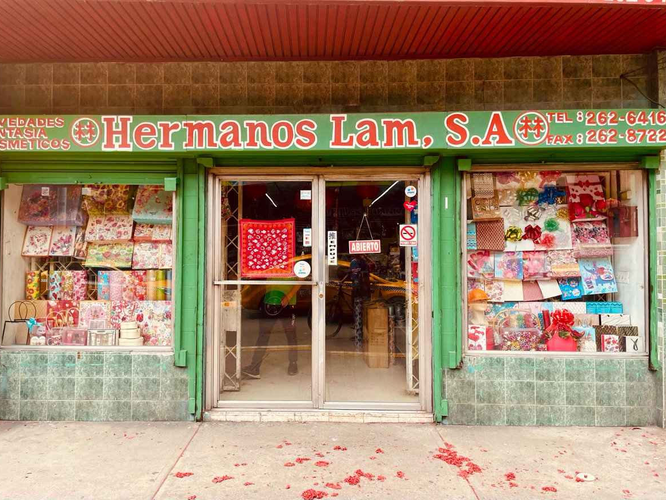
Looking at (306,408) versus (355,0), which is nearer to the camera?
(355,0)

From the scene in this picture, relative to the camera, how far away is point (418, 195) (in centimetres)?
484

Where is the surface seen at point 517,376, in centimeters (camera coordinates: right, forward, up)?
(195, 461, -134)

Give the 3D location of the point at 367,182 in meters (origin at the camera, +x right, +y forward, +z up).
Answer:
(0.38, 4.89, 0.75)

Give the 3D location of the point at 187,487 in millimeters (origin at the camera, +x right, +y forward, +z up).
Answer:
(-1128, 3391, -1840)

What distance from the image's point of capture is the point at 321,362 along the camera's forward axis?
15.9ft

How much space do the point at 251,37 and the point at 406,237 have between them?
2647 millimetres

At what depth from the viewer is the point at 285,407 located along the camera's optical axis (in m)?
4.78

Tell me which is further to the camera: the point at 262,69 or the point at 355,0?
the point at 262,69

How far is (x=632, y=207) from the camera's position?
188 inches

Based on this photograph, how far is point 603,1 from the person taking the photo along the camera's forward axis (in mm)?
3658

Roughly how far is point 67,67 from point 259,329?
12.1ft

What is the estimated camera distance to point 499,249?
4895 mm

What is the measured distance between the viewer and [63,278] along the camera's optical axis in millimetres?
5088

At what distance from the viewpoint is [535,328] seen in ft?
16.1

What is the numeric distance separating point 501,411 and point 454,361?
28.3 inches

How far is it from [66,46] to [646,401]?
711cm

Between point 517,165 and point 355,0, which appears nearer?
point 355,0

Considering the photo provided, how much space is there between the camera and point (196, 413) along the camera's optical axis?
467 centimetres

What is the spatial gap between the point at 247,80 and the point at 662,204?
4.66 metres

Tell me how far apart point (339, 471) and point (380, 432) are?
2.94ft
